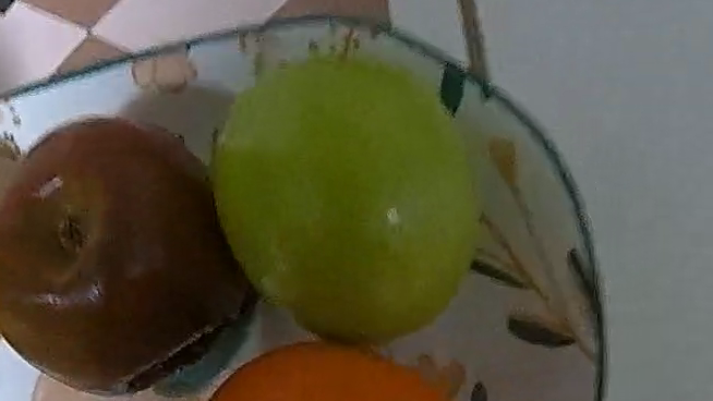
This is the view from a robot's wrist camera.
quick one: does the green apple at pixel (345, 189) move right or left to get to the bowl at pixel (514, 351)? right
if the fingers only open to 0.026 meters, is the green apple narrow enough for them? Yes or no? no
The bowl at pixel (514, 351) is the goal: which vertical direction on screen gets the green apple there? down
